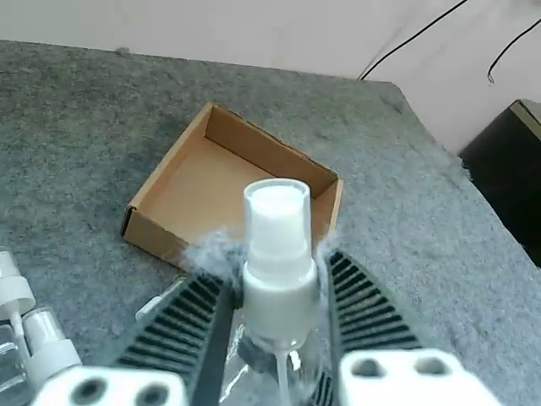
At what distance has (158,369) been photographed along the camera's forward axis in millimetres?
82

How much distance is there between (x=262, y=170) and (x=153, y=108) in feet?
0.42

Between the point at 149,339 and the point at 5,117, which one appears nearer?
the point at 149,339

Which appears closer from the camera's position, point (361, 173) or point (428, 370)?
point (428, 370)

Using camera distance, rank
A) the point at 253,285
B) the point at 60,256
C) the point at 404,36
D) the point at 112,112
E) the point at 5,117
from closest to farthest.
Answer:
the point at 253,285
the point at 60,256
the point at 5,117
the point at 112,112
the point at 404,36

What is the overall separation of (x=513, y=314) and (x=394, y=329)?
0.45 meters

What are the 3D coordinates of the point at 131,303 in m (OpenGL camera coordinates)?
(-0.098, -0.071, -0.269)

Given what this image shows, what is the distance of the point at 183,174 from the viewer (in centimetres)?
35.6

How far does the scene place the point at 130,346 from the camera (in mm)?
87

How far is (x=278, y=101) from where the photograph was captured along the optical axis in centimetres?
49.8

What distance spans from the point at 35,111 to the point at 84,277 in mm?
162

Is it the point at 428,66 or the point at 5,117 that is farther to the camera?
the point at 428,66

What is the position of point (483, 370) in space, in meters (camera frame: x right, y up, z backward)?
(0.206, -0.163, -0.370)

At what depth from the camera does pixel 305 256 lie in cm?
11.0

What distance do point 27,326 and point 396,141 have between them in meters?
0.50

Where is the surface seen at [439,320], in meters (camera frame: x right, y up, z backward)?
(0.169, -0.119, -0.385)

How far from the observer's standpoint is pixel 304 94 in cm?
53.5

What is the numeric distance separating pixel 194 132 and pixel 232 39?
18.2cm

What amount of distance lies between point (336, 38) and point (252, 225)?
50.7 cm

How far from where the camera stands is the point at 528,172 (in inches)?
35.89

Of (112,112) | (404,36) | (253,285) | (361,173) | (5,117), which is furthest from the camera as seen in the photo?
(404,36)

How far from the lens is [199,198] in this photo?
348 millimetres

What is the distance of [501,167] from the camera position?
37.31 inches
